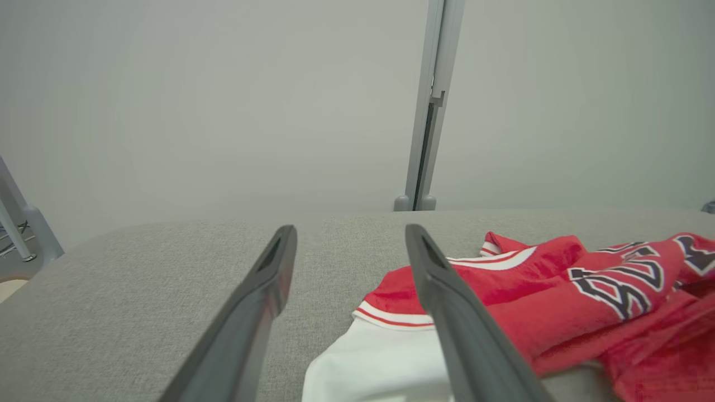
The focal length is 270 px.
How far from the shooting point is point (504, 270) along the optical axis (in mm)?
223

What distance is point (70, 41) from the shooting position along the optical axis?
513 millimetres

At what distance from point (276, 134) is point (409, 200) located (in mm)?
390

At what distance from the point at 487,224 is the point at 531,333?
245 millimetres

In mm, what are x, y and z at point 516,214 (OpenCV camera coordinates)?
(246, 4, 419)

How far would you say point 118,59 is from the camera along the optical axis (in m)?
0.540

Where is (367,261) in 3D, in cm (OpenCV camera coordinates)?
(1.1, 5.4, 29.8)

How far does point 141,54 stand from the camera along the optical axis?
0.541m

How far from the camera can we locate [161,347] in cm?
20.3

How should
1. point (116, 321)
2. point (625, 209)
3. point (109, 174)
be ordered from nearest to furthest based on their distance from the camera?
point (116, 321), point (625, 209), point (109, 174)

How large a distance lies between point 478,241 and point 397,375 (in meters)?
0.235

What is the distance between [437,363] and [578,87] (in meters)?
0.800

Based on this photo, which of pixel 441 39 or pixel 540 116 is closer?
pixel 441 39

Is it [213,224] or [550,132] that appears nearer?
[213,224]

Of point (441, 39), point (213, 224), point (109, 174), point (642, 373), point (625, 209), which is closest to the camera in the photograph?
point (642, 373)

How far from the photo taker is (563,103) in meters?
0.661

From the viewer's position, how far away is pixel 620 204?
828 mm

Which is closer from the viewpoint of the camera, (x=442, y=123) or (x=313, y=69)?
(x=313, y=69)

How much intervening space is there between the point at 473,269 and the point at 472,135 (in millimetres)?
560

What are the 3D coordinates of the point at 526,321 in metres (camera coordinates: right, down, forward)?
(0.101, 0.066, 0.160)

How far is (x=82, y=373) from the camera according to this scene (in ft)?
0.604

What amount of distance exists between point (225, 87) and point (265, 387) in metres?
0.608

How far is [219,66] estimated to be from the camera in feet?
1.858
